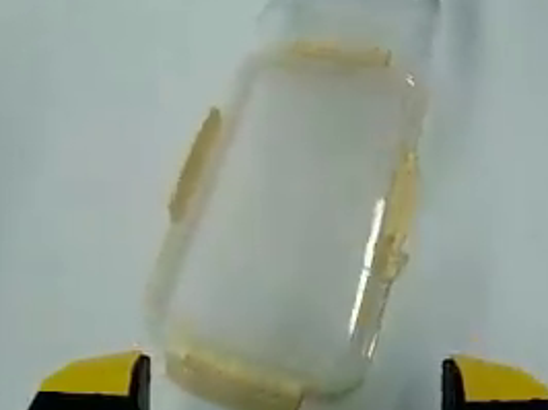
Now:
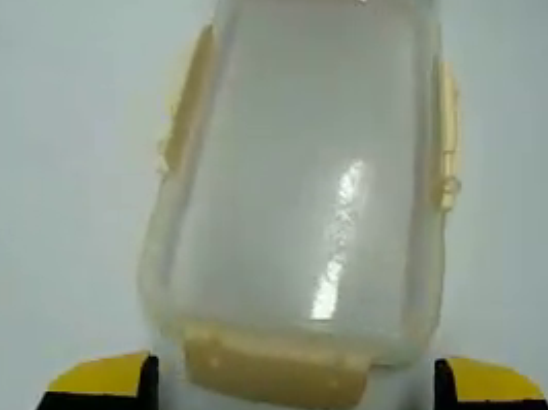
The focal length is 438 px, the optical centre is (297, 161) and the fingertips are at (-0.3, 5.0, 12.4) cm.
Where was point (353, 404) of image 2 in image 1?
out of view
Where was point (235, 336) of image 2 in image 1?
[204, 357]
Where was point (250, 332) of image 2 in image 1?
[216, 355]
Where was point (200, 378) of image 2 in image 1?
[182, 384]
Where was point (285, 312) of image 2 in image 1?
[249, 341]
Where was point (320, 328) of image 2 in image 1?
[272, 357]
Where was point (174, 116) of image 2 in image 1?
[181, 174]
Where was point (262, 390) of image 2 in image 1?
[230, 402]
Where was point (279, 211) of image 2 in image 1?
[260, 259]
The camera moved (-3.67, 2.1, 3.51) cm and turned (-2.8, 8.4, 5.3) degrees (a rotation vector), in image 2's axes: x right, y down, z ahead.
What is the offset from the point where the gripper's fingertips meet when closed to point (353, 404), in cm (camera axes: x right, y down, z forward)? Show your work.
In image 1: out of view, so can't triangulate
Depth by eye: about 13.1 cm
Right of the camera: about 1.9 cm
Down from the camera: about 8.3 cm
Offset = (right, down, depth) - fingertips = (1.9, 8.3, 13.1) - (-0.3, 5.0, 12.4) = (2.2, 3.3, 0.7) cm
Between the fingers? no
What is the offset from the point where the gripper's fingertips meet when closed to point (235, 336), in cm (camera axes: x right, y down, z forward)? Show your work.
In image 1: (204, 357)
Lens distortion: large, but it has little effect on this depth
Corrected for the turn = (204, 357) rotated by (2.8, -8.4, -5.3) degrees = (155, 350)
Shift in x = 155 - 235 = -80 px
Pixels from centre = 155 - 297 = -142 px
Depth = (focal length * move right - pixels from centre * move ahead) / shift = (438 * (-3.67) - (-142) * 3.51) / (-80) = (-1607.46 - (-498.42)) / (-80) = -1109.04 / (-80) = 13.9 cm
Right of the camera: about -2.1 cm
Down from the camera: about 6.0 cm
Offset = (right, down, depth) - fingertips = (-2.1, 6.0, 13.9) - (-0.3, 5.0, 12.4) = (-1.8, 1.0, 1.5) cm
Between the fingers? maybe
